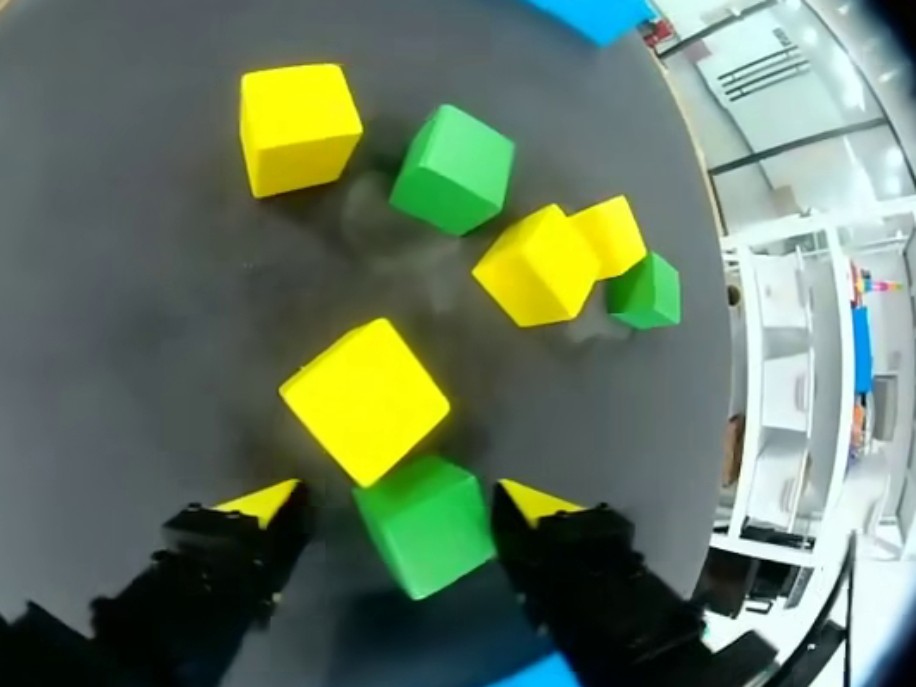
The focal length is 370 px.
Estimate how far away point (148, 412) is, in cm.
8.5
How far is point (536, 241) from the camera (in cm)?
10.4
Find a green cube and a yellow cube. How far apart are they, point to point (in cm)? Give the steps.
Green cube: at (453, 179), depth ~ 9.6 cm
Yellow cube: at (369, 402), depth ~ 8.0 cm
Offset in the image plane ~ 6.5 cm
Depth offset = 9.6 - 8.0 = 1.6 cm
Distance = sqrt(offset in the image plane**2 + depth offset**2) = sqrt(6.5**2 + 1.6**2) = 6.7 cm
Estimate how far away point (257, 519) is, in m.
0.08
